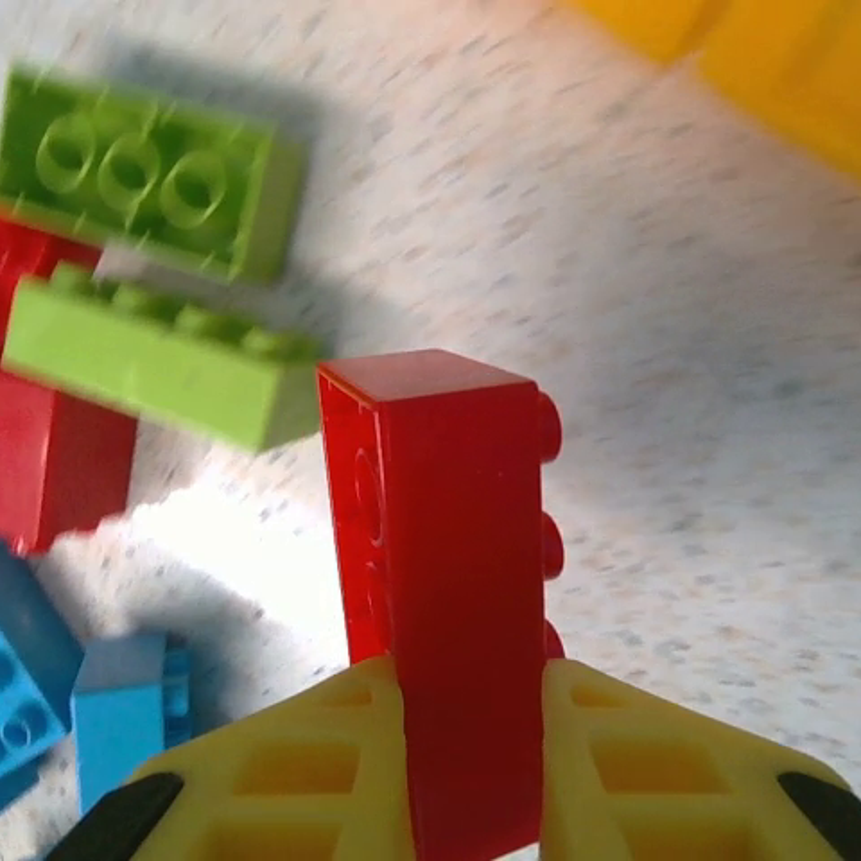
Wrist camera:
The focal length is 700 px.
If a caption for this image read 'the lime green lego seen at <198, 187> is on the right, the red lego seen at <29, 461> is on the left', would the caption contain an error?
No
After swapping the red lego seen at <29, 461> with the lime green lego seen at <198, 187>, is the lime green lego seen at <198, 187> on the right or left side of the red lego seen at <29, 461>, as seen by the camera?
Left
